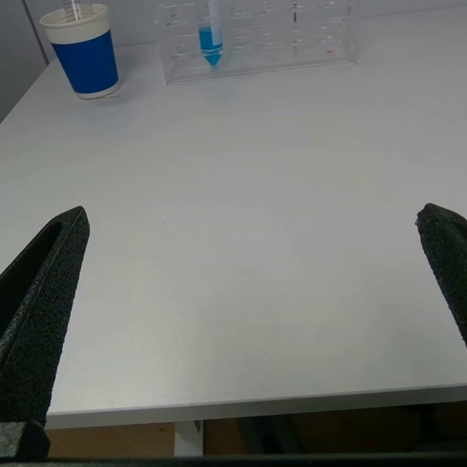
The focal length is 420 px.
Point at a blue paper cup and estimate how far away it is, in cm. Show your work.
Position in the image: (78, 34)
Opposite edges: (59, 59), (112, 43)
Apparent size = sqrt((112 - 59)**2 + (59 - 43)**2) = 55 px
Actual size ~ 6.3 cm
Distance from the camera = focal length * actual size / apparent size = 420 * 6.3 / 55 = 48.1 cm
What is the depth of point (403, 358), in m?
0.220
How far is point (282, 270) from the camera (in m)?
0.276
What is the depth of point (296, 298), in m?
0.257
